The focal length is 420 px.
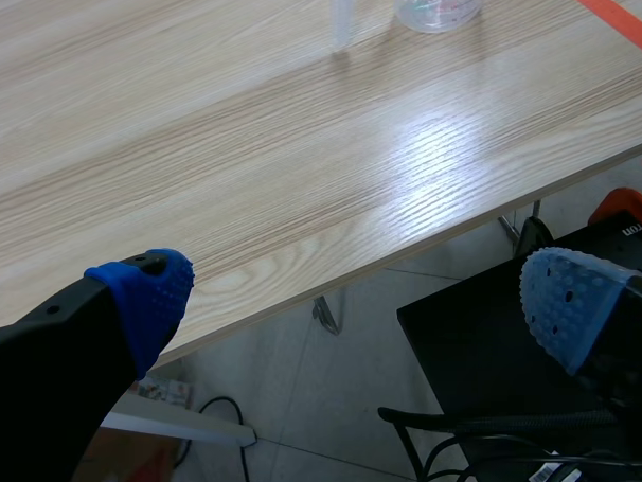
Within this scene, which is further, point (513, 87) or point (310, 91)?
point (310, 91)

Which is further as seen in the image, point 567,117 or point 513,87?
point 513,87

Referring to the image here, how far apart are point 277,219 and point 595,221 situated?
1.296 feet

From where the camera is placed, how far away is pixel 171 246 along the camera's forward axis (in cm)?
30.3

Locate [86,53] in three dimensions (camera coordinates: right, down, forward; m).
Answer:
(-0.249, -0.199, 0.444)

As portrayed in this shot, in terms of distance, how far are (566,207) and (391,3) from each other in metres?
0.87

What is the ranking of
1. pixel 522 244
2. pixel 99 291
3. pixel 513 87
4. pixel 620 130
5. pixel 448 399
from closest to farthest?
1. pixel 99 291
2. pixel 620 130
3. pixel 513 87
4. pixel 448 399
5. pixel 522 244

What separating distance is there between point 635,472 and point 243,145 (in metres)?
0.42

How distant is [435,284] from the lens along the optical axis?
1.02 meters

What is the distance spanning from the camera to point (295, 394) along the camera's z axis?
95.5 centimetres

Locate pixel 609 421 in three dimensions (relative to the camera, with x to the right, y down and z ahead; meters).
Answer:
(0.255, 0.159, 0.358)

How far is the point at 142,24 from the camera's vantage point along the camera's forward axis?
0.45 m

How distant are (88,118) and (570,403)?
1.782 feet

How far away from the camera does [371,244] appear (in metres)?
0.27

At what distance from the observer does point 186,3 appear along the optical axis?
1.485 ft

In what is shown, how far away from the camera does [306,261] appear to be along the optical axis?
0.908 ft

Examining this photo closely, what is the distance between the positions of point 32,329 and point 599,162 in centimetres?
31.5

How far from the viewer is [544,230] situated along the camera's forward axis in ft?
1.53

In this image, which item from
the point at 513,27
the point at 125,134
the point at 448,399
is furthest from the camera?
the point at 448,399

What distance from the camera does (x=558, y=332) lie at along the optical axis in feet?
0.32

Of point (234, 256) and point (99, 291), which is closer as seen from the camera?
point (99, 291)

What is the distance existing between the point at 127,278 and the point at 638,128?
0.33 m

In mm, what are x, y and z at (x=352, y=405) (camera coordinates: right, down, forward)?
(70, 367, 920)
